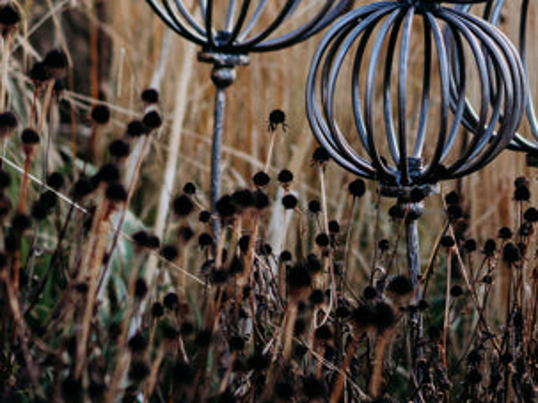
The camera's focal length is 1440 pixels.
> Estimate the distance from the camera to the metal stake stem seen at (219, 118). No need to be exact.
32 inches
